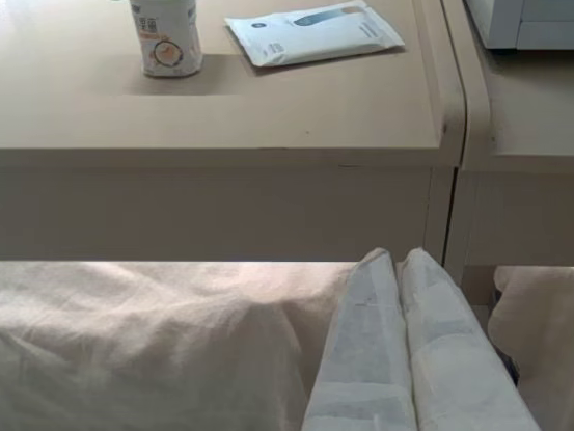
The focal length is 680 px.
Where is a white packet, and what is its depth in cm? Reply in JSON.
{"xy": [331, 31], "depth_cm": 53.9}
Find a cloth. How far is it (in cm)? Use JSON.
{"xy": [8, 395], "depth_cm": 77.9}
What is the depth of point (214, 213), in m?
0.465
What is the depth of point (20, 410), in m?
0.787
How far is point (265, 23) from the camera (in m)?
0.553
